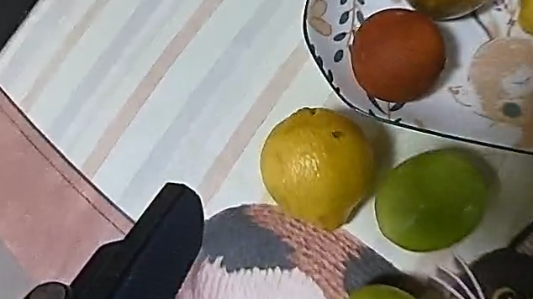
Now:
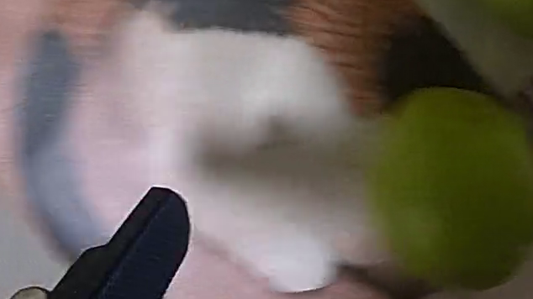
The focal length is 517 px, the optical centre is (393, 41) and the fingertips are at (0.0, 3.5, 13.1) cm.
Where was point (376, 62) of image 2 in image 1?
[337, 276]
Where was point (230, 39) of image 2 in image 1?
[261, 273]
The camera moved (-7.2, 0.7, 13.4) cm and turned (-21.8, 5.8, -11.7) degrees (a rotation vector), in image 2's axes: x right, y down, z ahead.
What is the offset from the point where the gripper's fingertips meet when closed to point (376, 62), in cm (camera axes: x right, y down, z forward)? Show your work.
Same point in image 1: (337, 276)
Lens distortion: too large to triangulate
Depth by eye ~ 17.3 cm
Right of the camera = (x - centre x) * depth / focal length = (376 - 393) * 17.3 / 517 = -0.6 cm
Down from the camera = (y - centre y) * depth / focal length = (62 - 41) * 17.3 / 517 = 0.7 cm
From the fingertips = (right, down, depth) - fingertips = (-0.6, 0.7, 17.3) - (0.0, 3.5, 13.1) = (-0.6, -2.8, 4.2) cm
Between the fingers? no
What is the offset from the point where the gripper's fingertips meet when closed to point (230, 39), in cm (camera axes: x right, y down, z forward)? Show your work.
Same point in image 1: (261, 273)
Lens distortion: too large to triangulate
Depth by eye ~ 16.6 cm
Right of the camera ~ -5.4 cm
Down from the camera ~ -0.1 cm
From the fingertips = (right, down, depth) - fingertips = (-5.4, -0.1, 16.6) - (0.0, 3.5, 13.1) = (-5.4, -3.6, 3.5) cm
Between the fingers? no
